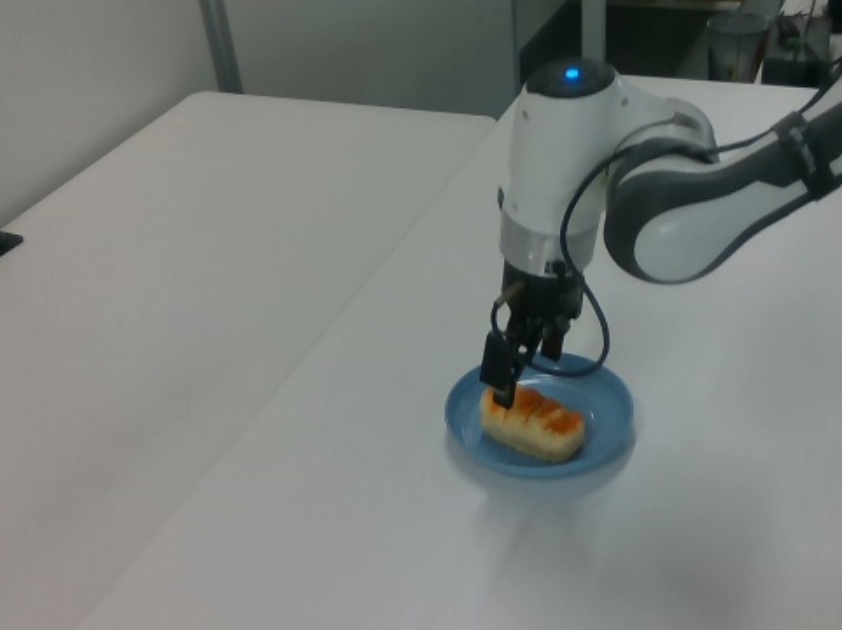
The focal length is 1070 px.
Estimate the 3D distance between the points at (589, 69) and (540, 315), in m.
0.234
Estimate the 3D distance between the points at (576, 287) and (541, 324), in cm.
5.6
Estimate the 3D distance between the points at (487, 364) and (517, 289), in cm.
7.9
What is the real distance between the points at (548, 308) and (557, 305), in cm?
0.9
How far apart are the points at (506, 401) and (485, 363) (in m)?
0.065
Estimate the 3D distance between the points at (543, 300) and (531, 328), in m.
0.044
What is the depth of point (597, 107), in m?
0.838
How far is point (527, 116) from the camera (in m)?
0.856
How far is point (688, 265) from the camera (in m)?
0.820
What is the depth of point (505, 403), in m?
1.048
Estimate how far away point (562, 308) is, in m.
0.984
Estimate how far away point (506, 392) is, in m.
1.039
